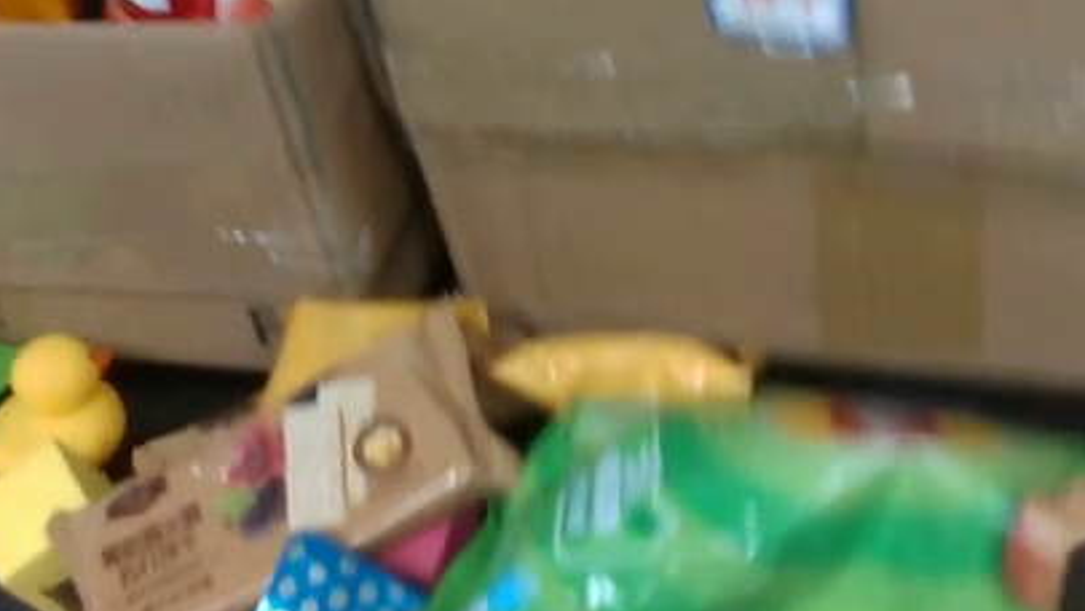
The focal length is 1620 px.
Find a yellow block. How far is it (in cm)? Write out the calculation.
Position in the image: (9, 510)
Opposite edges: (5, 587), (54, 442)
Size in the image = √((54 - 5)² + (587 - 442)²) = 153 px
Actual size ≈ 4.8 cm
Depth = focal length · actual size / size in the image = 1620 · 4.8 / 153 = 50.8 cm
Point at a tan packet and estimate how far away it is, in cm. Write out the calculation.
Position in the image: (365, 456)
Opposite edges: (83, 602), (471, 390)
Size in the image = √((471 - 83)² + (602 - 390)²) = 442 px
Actual size ≈ 12.6 cm
Depth = focal length · actual size / size in the image = 1620 · 12.6 / 442 = 46.2 cm
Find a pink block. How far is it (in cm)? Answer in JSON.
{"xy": [419, 556], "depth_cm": 45.9}
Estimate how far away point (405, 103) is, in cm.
51.3
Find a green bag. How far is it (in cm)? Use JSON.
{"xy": [681, 569], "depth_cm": 39.3}
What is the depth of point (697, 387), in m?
0.475
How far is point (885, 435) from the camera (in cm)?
40.2
